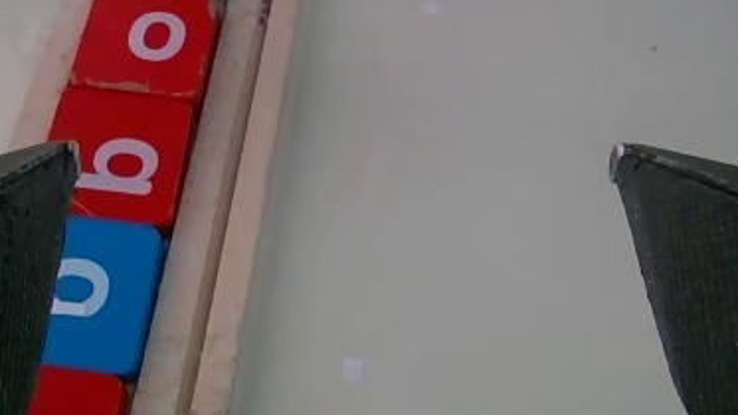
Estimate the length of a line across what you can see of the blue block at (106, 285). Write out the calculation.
True size ≈ 3.0 cm
Endpoints: (91, 370), (118, 223)
Size in the image = √((118 − 91)² + (370 − 223)²) = 149 px
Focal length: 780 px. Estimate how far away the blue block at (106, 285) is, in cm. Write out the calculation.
Depth = focal length × true size / size in the image = 780 × 3.0 / 149 = 15.7 cm
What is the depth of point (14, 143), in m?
0.183
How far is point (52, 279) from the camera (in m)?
0.094
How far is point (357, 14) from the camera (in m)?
0.205
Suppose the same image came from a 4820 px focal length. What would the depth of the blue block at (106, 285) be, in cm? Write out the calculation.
Depth = focal length × true size / size in the image = 4820 × 3.0 / 149 = 97.0 cm
